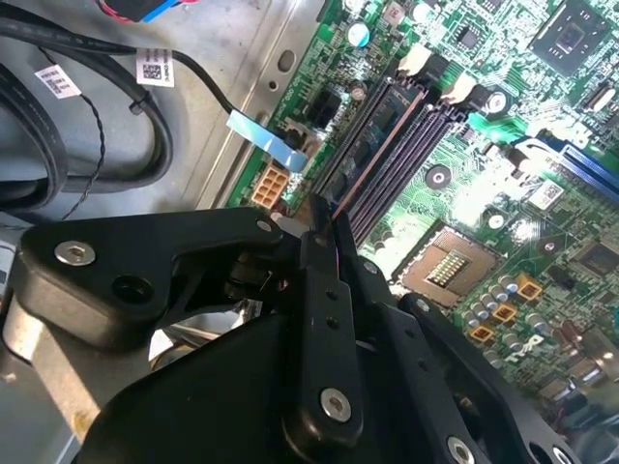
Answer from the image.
1. What's the distance to the ram at (379,154) from the camera position? I need it in cm. Tell me briefly.
About 16.7 centimetres.
2. Estimate the real-world distance between the spot at pixel (135,305) and the ram at (379,154). I need it in cm. Tell me briefly.
Estimated: 12.6 centimetres.
3. Find the distance between the spot at pixel (142,112) and the camera. I need it in cm. Tell me briefly.
The camera is 17.8 centimetres from the spot at pixel (142,112).
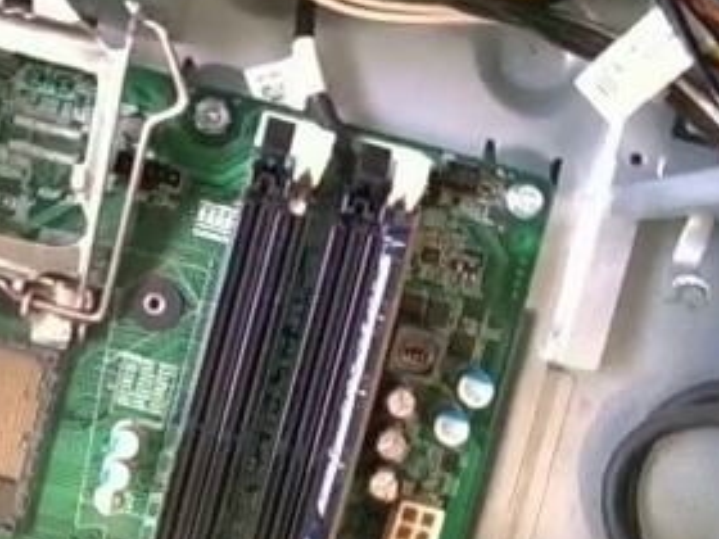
4. What's the distance to the ram at (360,363) from the camera position? I need it in cm. Tell me briefly.
About 20.9 centimetres.
5. Estimate the real-world distance between the ram at (360,363) and the sheet-metal wall at (597,288). I need it in cm. Tell me briefly.
Estimated: 6.4 centimetres.
6. Find the distance between the spot at pixel (414,473) and the camera. I need it in cm. Tell me briefly.
The camera is 22.9 centimetres from the spot at pixel (414,473).
